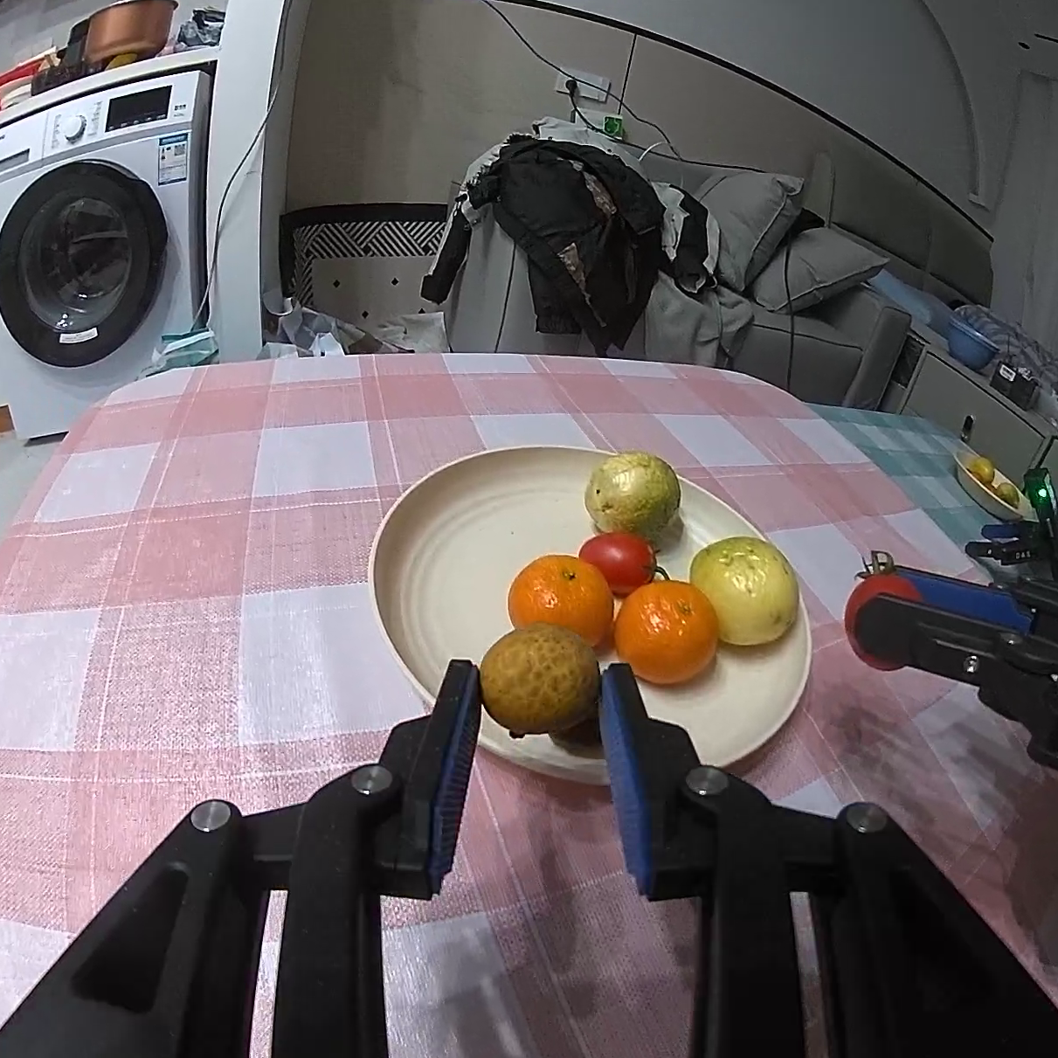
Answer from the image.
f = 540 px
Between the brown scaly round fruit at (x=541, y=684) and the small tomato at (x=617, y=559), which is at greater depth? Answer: The small tomato is further.
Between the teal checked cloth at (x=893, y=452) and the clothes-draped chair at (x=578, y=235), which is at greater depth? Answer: The clothes-draped chair is further.
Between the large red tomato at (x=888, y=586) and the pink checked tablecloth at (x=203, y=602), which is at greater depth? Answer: The pink checked tablecloth is further.
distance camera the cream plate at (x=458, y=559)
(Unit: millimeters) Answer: It's 246 mm away.
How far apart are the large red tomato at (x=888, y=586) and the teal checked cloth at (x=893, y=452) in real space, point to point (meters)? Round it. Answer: Roughly 0.80 m in a straight line.
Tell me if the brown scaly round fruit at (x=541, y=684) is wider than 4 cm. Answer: No
